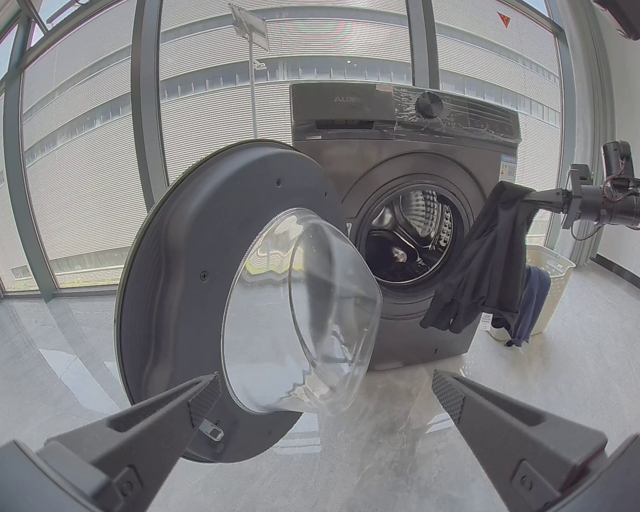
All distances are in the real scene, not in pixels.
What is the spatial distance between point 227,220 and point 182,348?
111 millimetres

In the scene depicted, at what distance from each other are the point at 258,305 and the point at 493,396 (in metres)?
0.197

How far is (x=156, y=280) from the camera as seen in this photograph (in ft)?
0.476

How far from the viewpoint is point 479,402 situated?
2.37 inches

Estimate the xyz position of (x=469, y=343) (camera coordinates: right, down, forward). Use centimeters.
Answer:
(55.4, 32.0, 70.6)

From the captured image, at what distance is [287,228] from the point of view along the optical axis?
252mm

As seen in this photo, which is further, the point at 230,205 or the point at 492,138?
the point at 492,138

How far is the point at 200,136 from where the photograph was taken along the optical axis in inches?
41.75

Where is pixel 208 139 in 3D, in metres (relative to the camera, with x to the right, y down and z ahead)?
(-0.603, -0.635, 1.074)

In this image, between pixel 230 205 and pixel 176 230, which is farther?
pixel 230 205

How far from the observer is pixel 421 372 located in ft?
2.296

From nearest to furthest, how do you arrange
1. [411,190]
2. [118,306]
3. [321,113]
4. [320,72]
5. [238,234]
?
[118,306], [238,234], [321,113], [411,190], [320,72]

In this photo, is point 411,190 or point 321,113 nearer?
point 321,113

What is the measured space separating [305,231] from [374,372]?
0.668 metres

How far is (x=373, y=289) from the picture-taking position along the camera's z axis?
1.231ft

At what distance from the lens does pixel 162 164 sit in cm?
104.7

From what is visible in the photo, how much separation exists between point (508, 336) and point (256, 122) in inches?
60.60

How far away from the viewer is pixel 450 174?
48.1 cm

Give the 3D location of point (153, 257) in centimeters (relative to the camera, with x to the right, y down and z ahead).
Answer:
(-12.2, 0.0, 14.3)

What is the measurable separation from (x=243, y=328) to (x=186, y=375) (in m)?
0.068

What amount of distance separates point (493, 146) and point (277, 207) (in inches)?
22.30

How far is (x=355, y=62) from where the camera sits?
3.117ft

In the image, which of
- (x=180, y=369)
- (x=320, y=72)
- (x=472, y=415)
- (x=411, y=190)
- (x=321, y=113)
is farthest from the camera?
(x=320, y=72)
